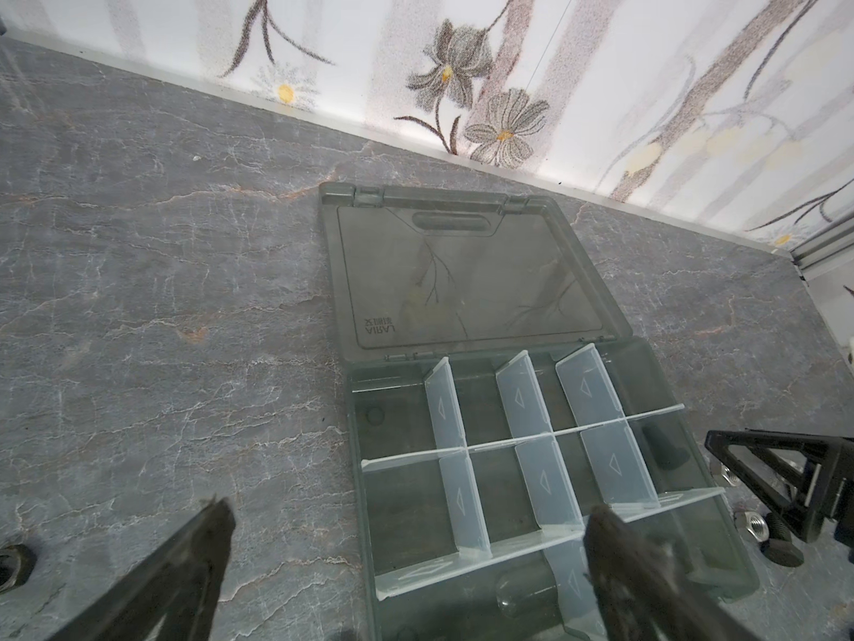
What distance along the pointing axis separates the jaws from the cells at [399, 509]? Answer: Close to 11.8 centimetres.
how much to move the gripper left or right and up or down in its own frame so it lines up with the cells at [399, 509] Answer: The gripper should go 0.3 centimetres left and 15.4 centimetres down.
